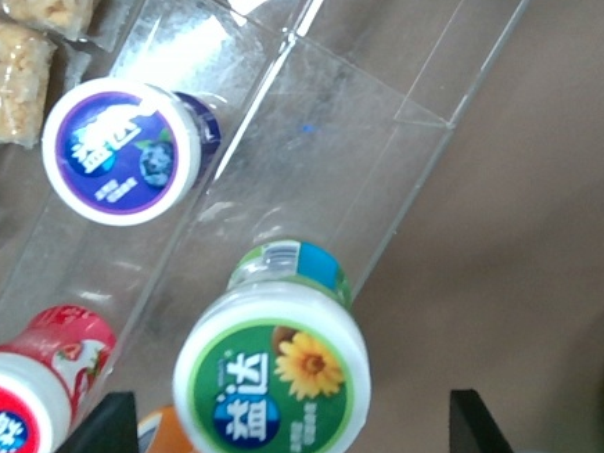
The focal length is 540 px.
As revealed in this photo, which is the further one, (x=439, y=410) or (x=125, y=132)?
(x=439, y=410)

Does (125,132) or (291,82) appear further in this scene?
(291,82)

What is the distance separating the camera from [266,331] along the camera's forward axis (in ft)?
0.475

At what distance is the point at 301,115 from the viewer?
0.348 meters

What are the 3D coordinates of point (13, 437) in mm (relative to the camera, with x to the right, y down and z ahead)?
(-118, 86, 225)

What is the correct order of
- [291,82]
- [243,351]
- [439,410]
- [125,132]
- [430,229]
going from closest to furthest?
[243,351] < [125,132] < [291,82] < [430,229] < [439,410]

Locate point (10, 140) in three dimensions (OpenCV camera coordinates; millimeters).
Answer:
(-173, -51, 324)

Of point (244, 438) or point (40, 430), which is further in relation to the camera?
point (40, 430)

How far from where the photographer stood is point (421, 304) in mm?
382

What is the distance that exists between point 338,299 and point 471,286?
9.23 inches

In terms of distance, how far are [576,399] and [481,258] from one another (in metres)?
0.134

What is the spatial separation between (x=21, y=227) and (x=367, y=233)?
0.244m

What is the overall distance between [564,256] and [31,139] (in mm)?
360

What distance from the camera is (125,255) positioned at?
0.385 metres

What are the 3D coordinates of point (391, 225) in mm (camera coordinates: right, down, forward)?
(61, -1, 360)

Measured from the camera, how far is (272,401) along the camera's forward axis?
148 mm

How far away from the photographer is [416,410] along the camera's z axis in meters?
0.399

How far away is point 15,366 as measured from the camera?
0.750ft

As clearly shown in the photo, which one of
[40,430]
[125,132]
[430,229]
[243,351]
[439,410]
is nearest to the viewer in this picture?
[243,351]

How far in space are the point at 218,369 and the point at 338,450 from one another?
41 mm

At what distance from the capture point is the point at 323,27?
0.348m

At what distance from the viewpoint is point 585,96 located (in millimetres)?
348

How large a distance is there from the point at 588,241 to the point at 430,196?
11.8 cm
